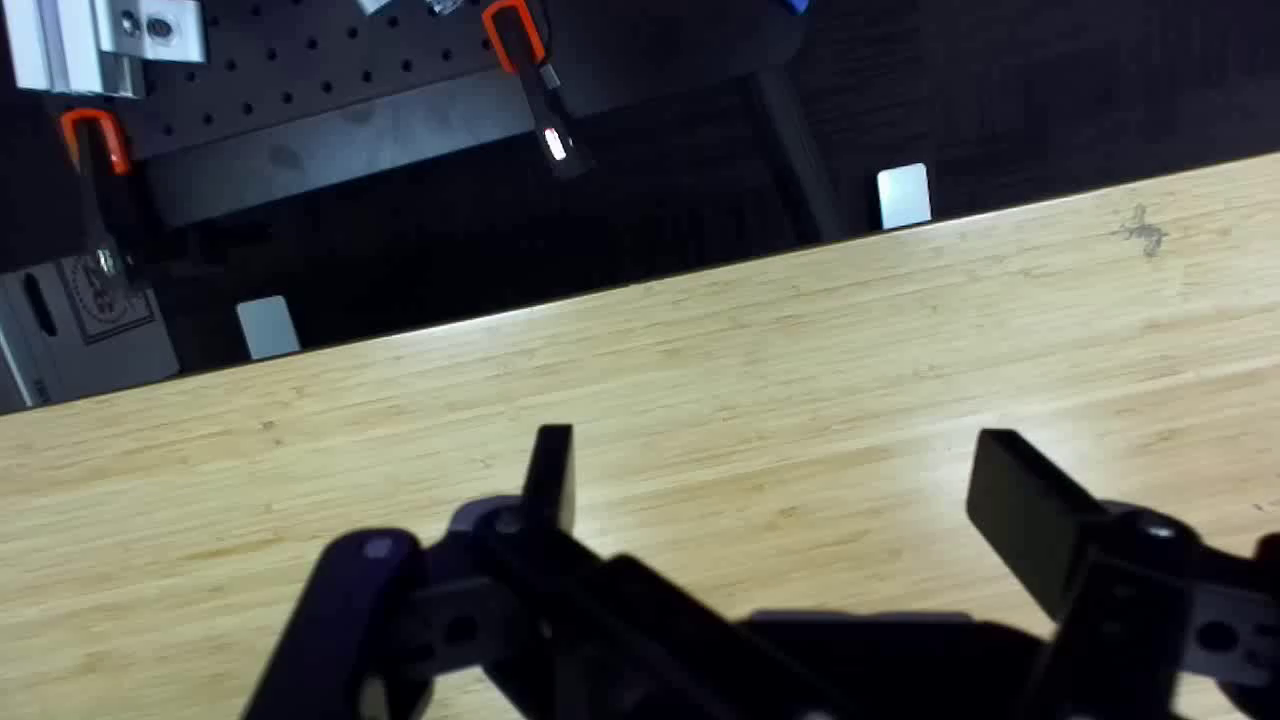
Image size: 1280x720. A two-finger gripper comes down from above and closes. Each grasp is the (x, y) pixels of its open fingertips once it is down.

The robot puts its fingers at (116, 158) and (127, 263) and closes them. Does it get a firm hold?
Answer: No

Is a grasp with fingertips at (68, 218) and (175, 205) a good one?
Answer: Yes

